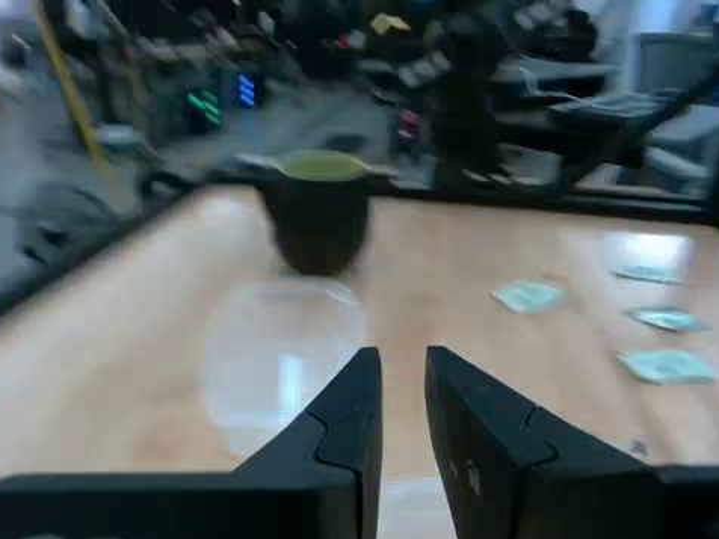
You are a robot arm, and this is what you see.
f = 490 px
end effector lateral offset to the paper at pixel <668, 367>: 0.23m to the right
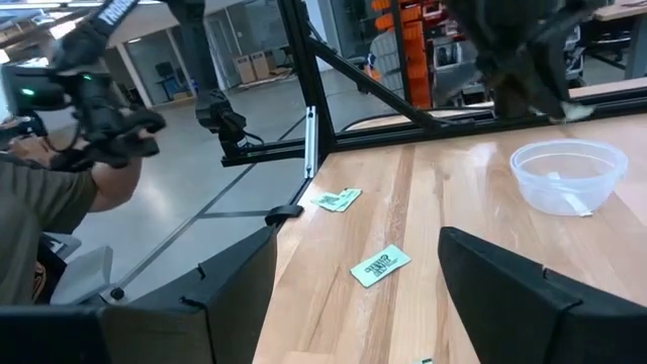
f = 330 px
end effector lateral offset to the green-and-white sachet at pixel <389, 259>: 0.06m to the right
